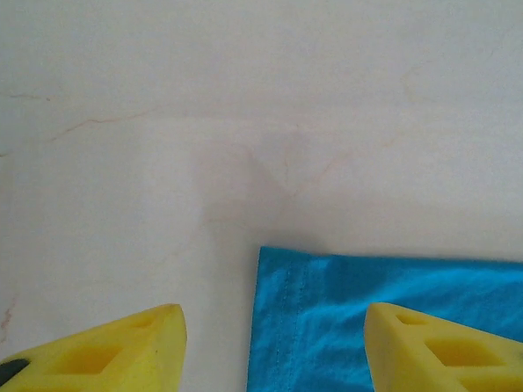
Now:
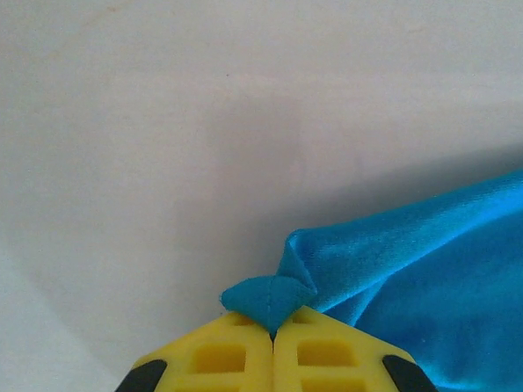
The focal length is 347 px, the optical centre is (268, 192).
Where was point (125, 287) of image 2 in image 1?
out of view
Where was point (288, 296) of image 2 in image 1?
moved
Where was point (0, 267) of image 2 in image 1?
out of view
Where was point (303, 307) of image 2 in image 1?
on the gripper
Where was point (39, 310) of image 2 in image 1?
out of view
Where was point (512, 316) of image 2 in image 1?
out of view
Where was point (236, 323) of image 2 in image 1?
on the gripper
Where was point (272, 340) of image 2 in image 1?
on the gripper
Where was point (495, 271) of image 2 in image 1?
out of view
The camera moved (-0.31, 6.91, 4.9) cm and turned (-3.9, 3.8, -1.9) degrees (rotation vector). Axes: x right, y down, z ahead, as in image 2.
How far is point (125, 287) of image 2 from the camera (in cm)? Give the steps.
Same point in image 1: out of view, so can't triangulate
Depth ≈ 11.4 cm
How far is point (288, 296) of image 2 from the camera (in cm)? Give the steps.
Same point in image 1: it moved, so can't triangulate
Depth ≈ 8.4 cm
